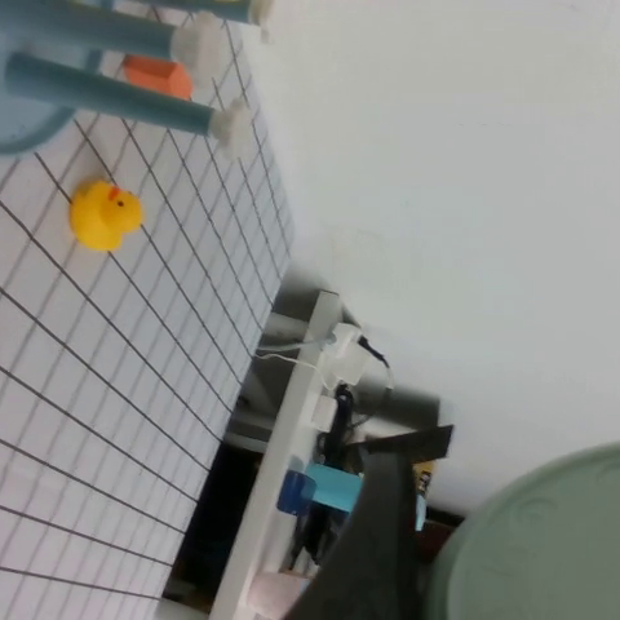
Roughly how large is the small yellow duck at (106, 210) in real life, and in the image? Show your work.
Real size ≈ 4.4 cm
Edge pixels: (88, 247), (118, 188)
Size in pixels = √((118 - 88)² + (247 - 188)²) = 66 px
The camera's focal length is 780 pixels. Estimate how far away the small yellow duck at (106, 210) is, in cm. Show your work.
Distance = focal length · real size / size in pixels = 780 · 4.4 / 66 = 52.0 cm
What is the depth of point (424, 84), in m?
0.710
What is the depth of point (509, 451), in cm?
156.9
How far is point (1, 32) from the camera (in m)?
0.369
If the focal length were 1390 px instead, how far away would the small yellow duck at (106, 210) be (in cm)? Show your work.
Distance = focal length · real size / size in pixels = 1390 · 4.4 / 66 = 92.7 cm
